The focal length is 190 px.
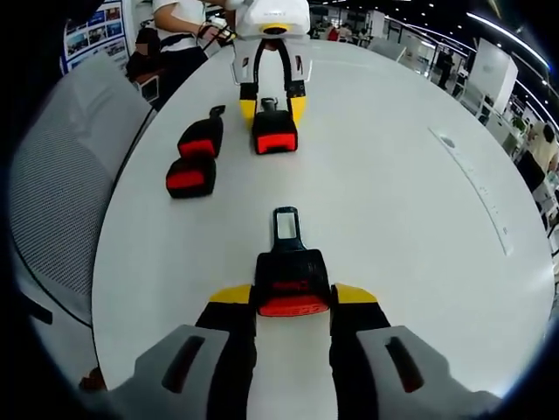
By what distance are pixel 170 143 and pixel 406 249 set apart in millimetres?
350

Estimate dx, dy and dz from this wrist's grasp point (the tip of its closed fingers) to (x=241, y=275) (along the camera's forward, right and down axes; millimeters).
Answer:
(16, -39, -8)

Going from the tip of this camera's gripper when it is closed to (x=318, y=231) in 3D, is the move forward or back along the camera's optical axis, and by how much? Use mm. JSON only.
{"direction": "forward", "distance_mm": 37}

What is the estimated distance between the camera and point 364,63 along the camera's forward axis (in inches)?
20.61

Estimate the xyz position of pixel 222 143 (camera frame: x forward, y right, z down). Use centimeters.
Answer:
(23.2, -8.5, -8.9)

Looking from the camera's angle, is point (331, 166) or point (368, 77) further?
point (368, 77)

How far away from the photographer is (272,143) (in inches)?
7.79

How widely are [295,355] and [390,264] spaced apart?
0.368ft

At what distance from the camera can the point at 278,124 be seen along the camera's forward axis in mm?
199

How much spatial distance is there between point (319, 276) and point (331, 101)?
0.31 metres

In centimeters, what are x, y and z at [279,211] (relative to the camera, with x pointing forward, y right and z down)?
(16.6, -0.5, 0.2)

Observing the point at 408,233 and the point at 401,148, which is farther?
the point at 401,148

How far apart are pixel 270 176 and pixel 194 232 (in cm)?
9.8

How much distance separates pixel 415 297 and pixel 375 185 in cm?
12.8

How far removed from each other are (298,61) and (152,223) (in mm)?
252

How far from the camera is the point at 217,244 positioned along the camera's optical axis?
0.16 meters

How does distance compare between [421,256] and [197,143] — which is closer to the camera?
[421,256]

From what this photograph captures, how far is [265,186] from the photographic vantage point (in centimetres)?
19.0

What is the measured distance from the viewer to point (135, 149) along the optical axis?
0.815ft

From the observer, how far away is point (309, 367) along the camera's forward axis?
0.330 ft

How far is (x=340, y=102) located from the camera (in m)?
0.29

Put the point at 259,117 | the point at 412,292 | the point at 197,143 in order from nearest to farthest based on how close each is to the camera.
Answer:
1. the point at 412,292
2. the point at 197,143
3. the point at 259,117

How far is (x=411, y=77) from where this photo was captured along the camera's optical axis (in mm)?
538

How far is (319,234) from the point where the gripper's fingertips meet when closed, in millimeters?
60

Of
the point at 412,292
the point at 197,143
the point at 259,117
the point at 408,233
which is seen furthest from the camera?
the point at 259,117

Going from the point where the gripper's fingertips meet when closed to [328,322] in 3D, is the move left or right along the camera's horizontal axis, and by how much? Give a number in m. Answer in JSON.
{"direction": "right", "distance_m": 0.029}

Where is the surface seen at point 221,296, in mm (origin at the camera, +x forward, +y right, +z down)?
(89, -35, 47)
